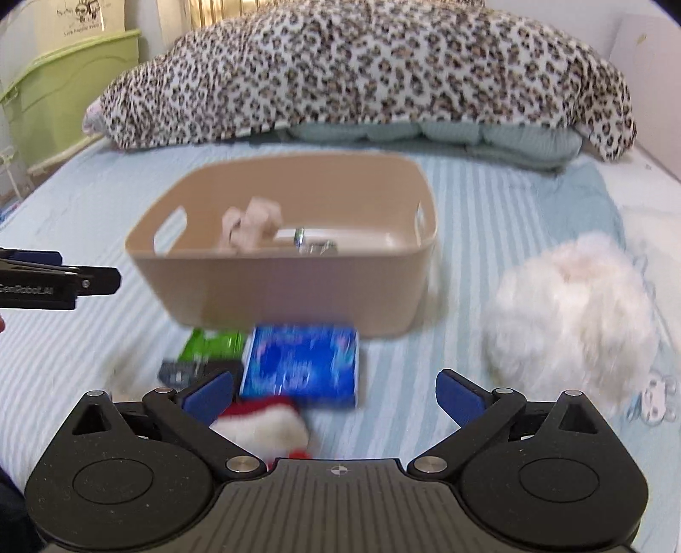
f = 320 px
Prompt: Which item is bigger in physical size, the blue box at column 300, row 366 or the beige bin at column 281, row 289?
Response: the beige bin

Prompt: how far and which way, in camera directions (left/right, up/down, forward/back), is the blue box at column 300, row 366 from the beige bin at column 281, row 289? Give it in cm.
Response: right 1.6 cm, down 6.2 cm and back 0.4 cm

Prompt: Which way should someone move the green packet at column 211, row 343 so it appears centred left-to-right in the photo, with the camera unchanged?
Response: right

